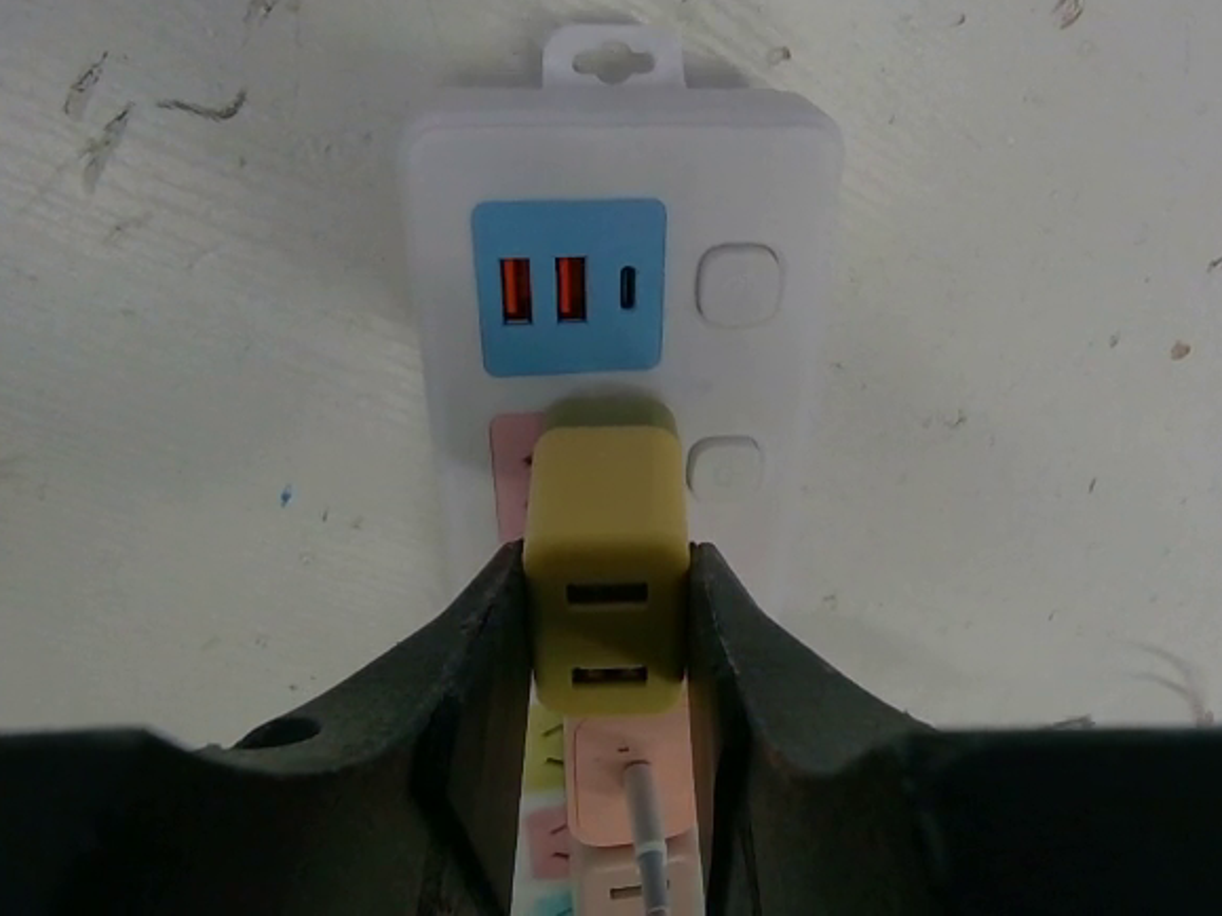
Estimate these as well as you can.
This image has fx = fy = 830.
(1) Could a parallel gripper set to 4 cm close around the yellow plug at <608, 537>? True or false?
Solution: true
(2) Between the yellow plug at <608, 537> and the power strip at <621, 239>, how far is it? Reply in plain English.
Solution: I'd say 5.0 cm.
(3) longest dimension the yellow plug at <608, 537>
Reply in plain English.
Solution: Somewhere around 5.6 cm.
